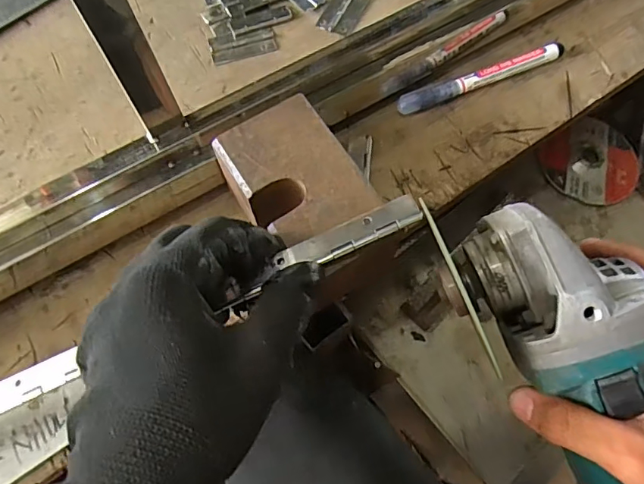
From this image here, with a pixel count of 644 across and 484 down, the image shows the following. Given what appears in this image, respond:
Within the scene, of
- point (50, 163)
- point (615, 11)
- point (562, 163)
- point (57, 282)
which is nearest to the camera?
point (57, 282)

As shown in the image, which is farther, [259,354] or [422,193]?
[422,193]

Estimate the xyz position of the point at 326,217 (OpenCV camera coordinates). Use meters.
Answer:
(0.003, -0.013, 0.267)

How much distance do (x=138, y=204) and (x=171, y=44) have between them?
0.14 metres

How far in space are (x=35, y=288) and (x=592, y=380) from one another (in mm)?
330

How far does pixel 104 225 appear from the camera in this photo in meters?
0.35

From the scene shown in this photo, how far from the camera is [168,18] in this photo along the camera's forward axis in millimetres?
412

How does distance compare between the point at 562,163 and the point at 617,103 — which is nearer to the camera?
the point at 562,163

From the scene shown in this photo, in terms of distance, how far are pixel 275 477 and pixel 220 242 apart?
0.491 ft

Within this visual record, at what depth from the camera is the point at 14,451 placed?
283mm

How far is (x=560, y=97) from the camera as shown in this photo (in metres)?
0.37

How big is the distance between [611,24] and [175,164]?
1.191ft

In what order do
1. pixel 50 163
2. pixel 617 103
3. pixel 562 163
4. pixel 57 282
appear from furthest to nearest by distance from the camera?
pixel 617 103, pixel 562 163, pixel 50 163, pixel 57 282

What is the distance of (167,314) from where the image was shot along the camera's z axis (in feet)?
0.62

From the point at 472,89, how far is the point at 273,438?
0.930 feet

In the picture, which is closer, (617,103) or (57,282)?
(57,282)

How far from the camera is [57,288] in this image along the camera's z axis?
32.2 cm

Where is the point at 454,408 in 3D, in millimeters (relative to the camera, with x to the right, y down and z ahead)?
(107, 133, 392)

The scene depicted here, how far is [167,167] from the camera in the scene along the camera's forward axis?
0.32 m

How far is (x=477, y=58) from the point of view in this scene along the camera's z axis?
390 millimetres

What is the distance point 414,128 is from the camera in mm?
364

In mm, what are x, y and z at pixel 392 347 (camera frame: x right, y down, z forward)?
(59, 89, 410)

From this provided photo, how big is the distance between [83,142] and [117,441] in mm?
266
